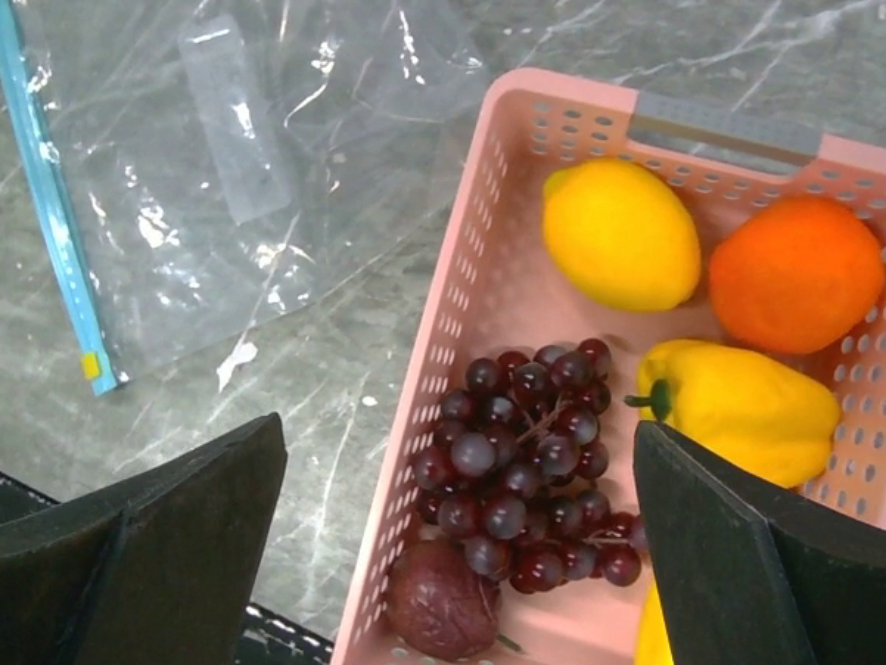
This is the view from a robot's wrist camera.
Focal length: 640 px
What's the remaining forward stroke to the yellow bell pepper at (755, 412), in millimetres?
About 77 millimetres.
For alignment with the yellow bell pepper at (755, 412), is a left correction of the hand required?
No.
